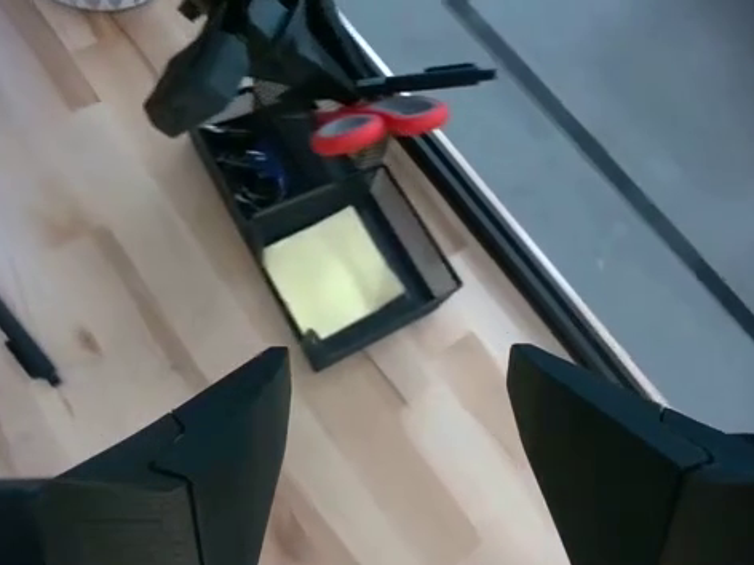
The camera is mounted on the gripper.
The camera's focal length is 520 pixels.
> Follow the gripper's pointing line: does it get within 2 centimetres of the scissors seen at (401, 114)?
No.
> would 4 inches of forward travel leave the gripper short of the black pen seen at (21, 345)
Yes.
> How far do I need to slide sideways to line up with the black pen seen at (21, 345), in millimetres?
Left 221 millimetres.
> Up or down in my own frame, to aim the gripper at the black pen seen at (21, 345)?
Down.
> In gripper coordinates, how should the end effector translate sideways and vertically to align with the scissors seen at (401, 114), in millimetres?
Right 9 millimetres and up 44 millimetres.
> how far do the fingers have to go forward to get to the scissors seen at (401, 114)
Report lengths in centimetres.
20 centimetres.
